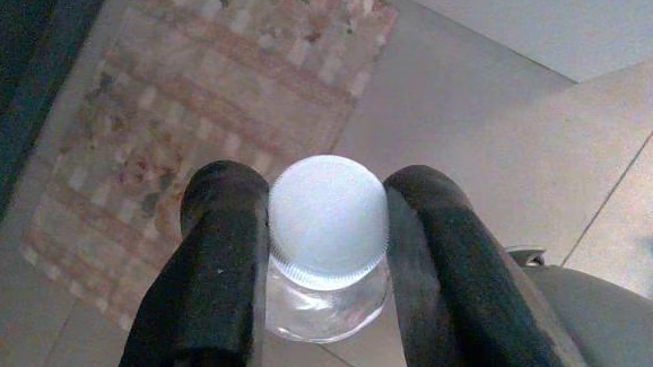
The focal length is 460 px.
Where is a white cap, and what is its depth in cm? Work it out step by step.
Location: (328, 203)
Endpoints: (328, 156), (328, 289)
Size in pixels = 289 - 156 = 133 px
Real size ≈ 2.9 cm
Distance from the camera = focal length × real size / size in pixels = 460 × 2.9 / 133 = 10.0 cm
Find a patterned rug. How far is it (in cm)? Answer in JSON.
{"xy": [240, 60], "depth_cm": 69.8}
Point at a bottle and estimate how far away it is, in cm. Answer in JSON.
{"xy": [328, 278], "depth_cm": 9.5}
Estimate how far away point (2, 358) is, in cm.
83.0
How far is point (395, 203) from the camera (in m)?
0.09
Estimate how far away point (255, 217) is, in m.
0.08
